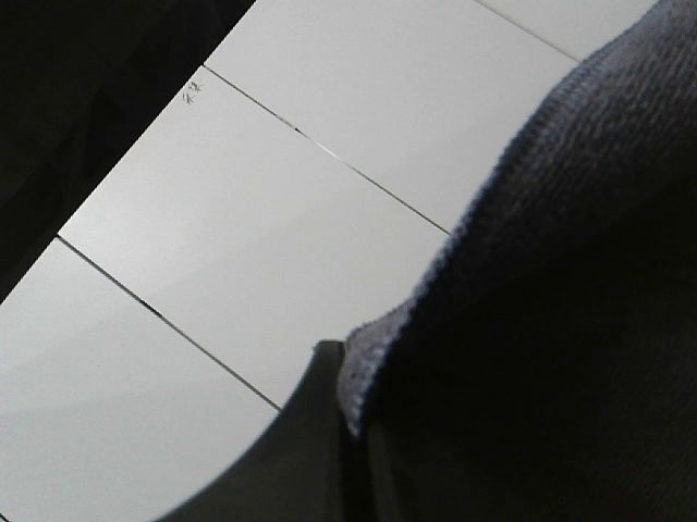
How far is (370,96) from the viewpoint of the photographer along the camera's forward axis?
93.5 centimetres

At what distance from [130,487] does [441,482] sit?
88.4 centimetres

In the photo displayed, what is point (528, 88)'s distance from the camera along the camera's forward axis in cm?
92.6

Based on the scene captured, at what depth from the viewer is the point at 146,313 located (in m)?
0.869

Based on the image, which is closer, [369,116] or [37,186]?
[369,116]

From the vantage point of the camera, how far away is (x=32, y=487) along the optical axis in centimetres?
81.7

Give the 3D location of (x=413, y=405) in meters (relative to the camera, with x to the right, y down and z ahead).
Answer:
(0.011, 0.028, 0.089)

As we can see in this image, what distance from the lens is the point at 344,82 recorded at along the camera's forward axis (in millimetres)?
943

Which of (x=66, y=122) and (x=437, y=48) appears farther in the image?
(x=66, y=122)

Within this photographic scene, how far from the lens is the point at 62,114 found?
2.326 m

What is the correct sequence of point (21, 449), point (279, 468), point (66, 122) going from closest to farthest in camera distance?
point (279, 468) → point (21, 449) → point (66, 122)

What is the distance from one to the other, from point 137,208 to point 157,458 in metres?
0.399

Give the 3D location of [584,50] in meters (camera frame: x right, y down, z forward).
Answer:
(0.411, -0.323, 0.937)

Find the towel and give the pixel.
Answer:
(543, 325)

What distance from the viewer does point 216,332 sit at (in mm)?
854

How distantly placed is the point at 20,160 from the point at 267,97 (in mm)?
1843

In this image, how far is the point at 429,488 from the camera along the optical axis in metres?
0.065

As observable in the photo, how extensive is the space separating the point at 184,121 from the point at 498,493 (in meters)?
0.955
